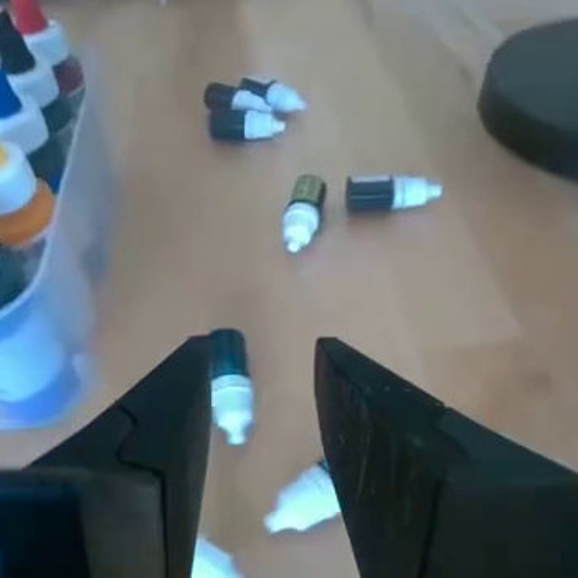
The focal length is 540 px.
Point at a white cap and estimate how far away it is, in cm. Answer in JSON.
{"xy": [230, 387], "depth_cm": 21.4}
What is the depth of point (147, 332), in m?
0.26
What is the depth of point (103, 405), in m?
0.23
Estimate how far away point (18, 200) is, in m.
0.20
